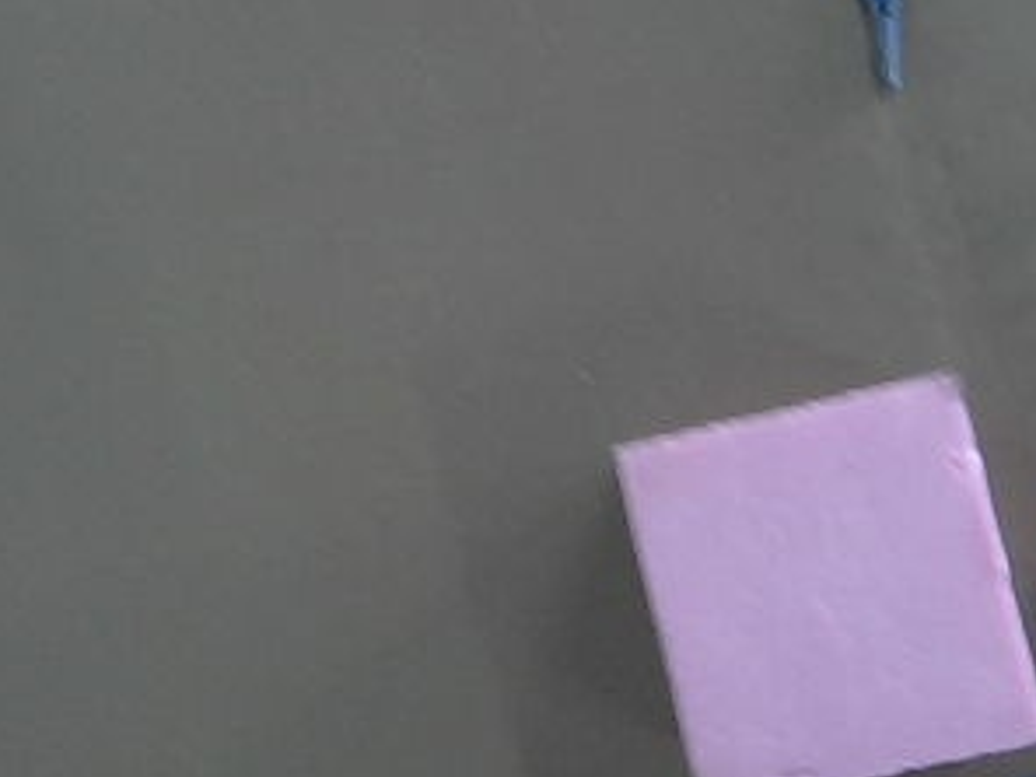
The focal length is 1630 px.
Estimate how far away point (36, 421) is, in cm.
39.4
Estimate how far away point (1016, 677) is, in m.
0.301
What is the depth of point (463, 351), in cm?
38.4
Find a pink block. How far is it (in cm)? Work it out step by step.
Location: (824, 554)
Opposite edges: (789, 410), (874, 774)
Apparent size = √((874 − 789)² + (774 − 410)²) = 374 px
Actual size ≈ 6.9 cm
Depth = focal length × actual size ÷ apparent size = 1630 × 6.9 ÷ 374 = 30.1 cm
